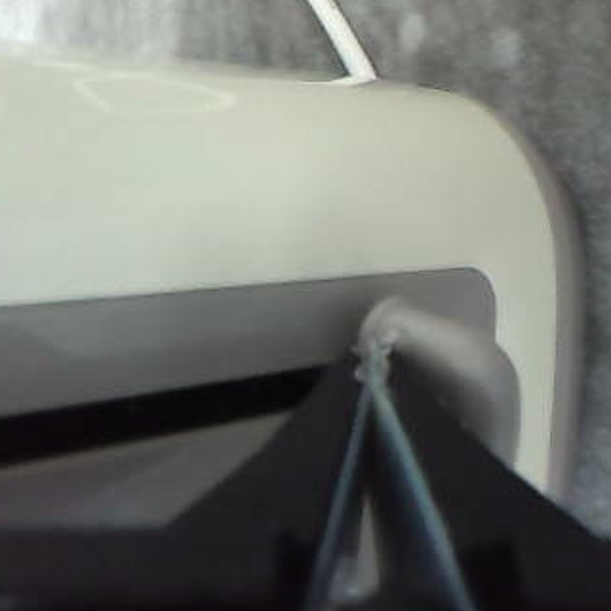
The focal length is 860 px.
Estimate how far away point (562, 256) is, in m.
0.179
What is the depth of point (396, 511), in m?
0.103
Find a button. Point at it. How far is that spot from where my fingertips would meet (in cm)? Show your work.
Where the fingertips would meet: pixel (387, 366), depth ≈ 13.4 cm
Button: pixel (433, 339), depth ≈ 13.4 cm
Forward = object depth − fingertip depth = 13.4 − 13.4 = 0.0 cm
Right of the fingertips ≈ 0.7 cm
Down from the fingertips ≈ -0.4 cm
Total distance = √(forward² + right² + down²) = √(0.0² + 0.7² + (-0.4)²) = 0.8 cm
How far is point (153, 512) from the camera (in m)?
0.119
